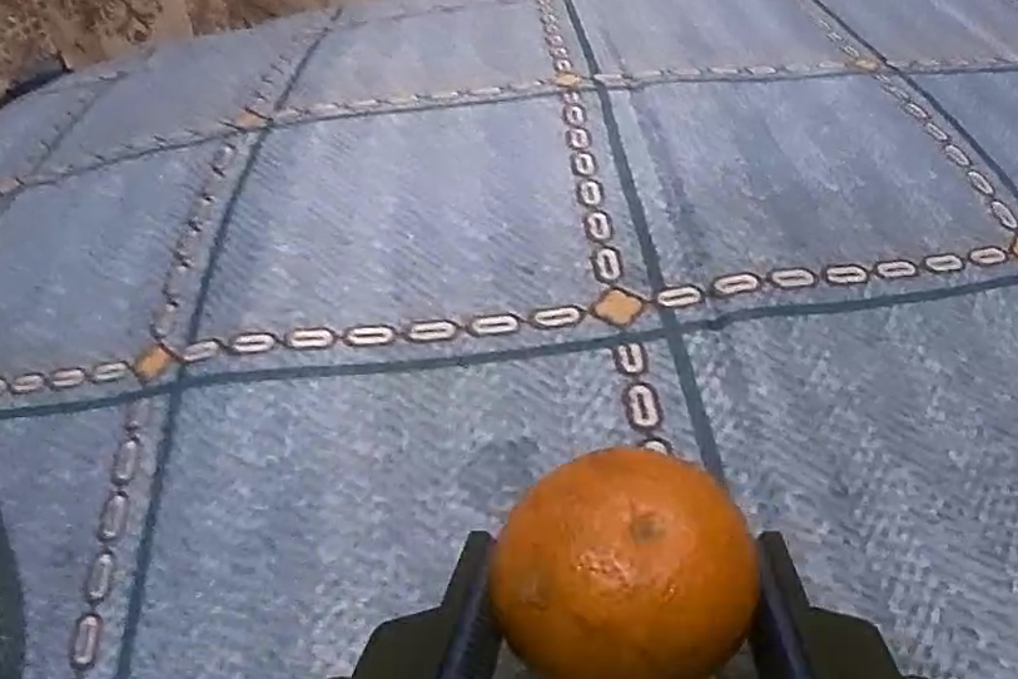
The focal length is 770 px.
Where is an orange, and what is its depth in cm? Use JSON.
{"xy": [625, 576], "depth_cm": 9.8}
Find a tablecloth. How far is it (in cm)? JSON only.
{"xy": [879, 169], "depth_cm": 23.9}
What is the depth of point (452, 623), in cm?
9.6
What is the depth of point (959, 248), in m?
0.211
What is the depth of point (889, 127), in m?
0.259
